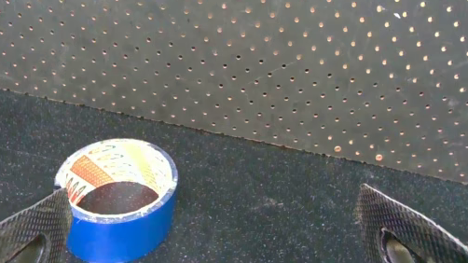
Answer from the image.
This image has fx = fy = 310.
The distance from the fingertips to the tape roll near column 113, row 238 is 0.150 m.
